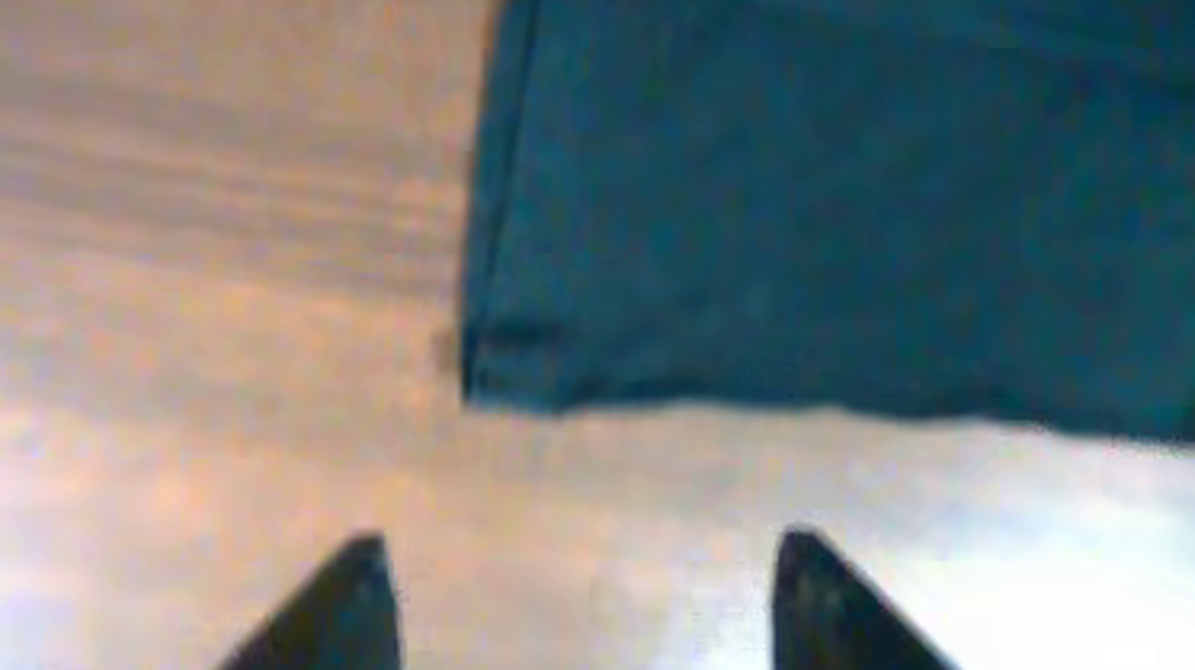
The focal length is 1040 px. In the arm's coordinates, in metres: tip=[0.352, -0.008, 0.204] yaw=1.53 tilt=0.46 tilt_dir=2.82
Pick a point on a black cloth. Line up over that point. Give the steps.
Black cloth: pixel (1049, 104)
Going straight down, the gripper lands at: (487, 319)
Error right in the image ~ 0.175 m
Error up in the image ~ 0.067 m
Image right, in the arm's axes = (cos(yaw), sin(yaw)) = (cos(1.53), sin(1.53)) = (0.041, 0.999)
Image up, in the arm's axes = (-sin(yaw), cos(yaw)) = (-0.999, 0.041)
Move = error right * image right + error up * image up = 0.175 * (0.041, 0.999) + 0.067 * (-0.999, 0.041) = (-0.060, 0.178) m
New position = tip + move = (0.352, -0.008) + (-0.060, 0.178) = (0.292, 0.170) m
Distance to move = sqrt((-0.060)**2 + 0.178**2) = 0.188 m
Lined up before the move (within 0.02 m)? 0.188 >= 0.02, so no
